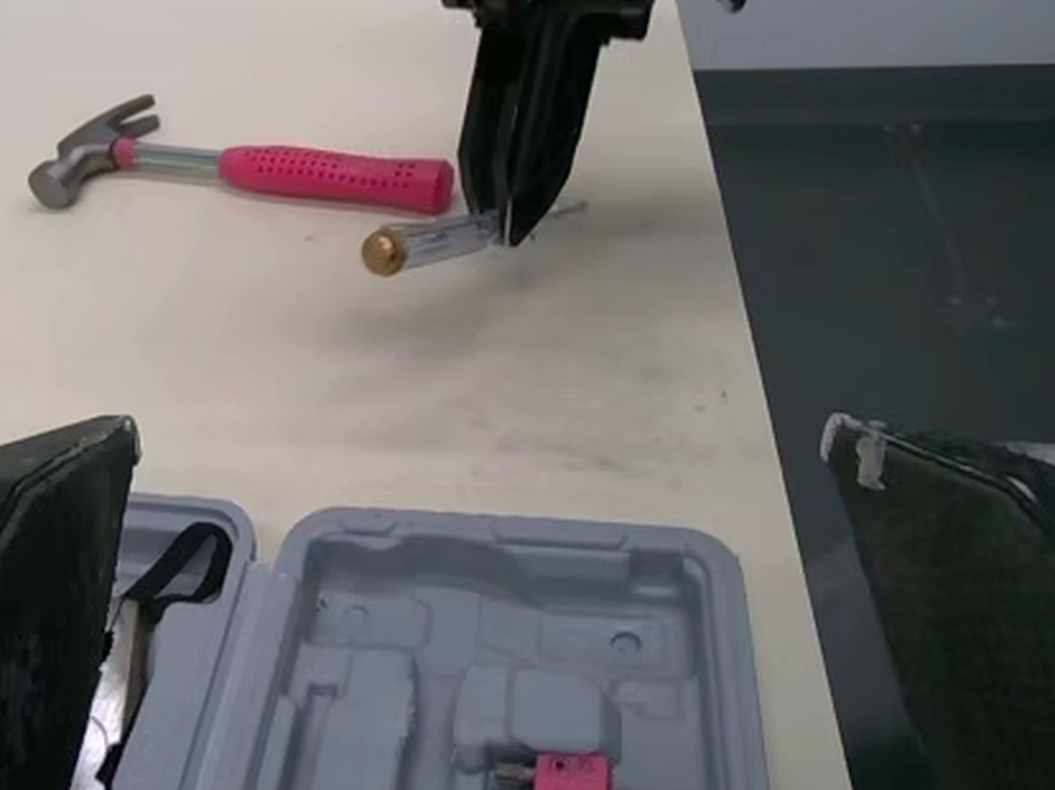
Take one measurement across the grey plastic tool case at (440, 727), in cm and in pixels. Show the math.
Actual size: about 14.4 cm
Edges: (136, 727), (758, 727)
Size in pixels = 758 - 136 = 622 px
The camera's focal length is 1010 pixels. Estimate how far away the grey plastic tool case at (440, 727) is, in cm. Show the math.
Distance from the camera = focal length * actual size / size in pixels = 1010 * 14.4 / 622 = 23.4 cm
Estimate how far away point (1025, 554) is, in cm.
7.1
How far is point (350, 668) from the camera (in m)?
0.244
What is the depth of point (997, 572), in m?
0.074
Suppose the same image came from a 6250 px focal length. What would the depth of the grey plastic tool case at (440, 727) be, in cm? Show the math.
Distance from the camera = focal length * actual size / size in pixels = 6250 * 14.4 / 622 = 144.7 cm
